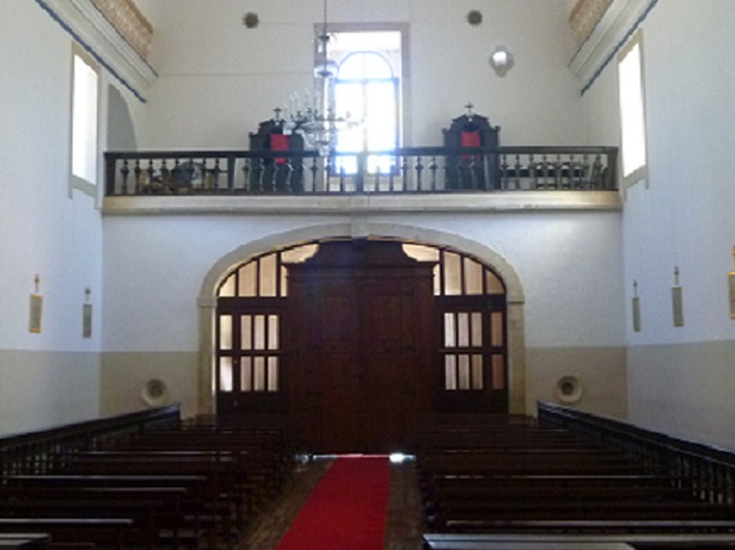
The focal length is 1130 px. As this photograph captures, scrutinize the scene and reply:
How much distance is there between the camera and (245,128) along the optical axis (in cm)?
2067

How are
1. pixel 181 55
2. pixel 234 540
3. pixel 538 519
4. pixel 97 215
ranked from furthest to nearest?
pixel 181 55
pixel 97 215
pixel 234 540
pixel 538 519

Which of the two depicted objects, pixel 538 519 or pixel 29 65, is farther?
pixel 29 65

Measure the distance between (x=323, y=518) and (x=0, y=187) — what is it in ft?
18.0

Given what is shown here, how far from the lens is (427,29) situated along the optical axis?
20.9m

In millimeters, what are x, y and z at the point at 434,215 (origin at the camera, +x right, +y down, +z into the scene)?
(1067, -949, 18119)

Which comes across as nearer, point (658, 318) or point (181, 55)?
point (658, 318)

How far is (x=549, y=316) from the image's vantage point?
18.2m

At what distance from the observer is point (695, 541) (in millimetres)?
4026

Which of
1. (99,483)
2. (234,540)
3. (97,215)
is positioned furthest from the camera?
(97,215)

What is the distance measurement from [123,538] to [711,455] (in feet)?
13.7

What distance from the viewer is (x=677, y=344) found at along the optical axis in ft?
48.5

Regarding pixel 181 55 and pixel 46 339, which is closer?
pixel 46 339

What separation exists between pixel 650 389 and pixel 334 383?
17.0 feet

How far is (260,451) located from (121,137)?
869cm

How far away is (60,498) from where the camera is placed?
716 centimetres

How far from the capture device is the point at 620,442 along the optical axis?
470 inches

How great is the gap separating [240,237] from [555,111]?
6463mm

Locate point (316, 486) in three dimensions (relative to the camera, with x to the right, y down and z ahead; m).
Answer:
(-0.64, 2.65, 14.33)

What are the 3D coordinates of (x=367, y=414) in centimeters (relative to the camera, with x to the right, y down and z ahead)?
(0, 228, 1871)

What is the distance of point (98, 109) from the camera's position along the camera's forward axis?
17568mm

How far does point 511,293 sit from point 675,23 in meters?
5.45

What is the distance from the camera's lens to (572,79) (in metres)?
20.7
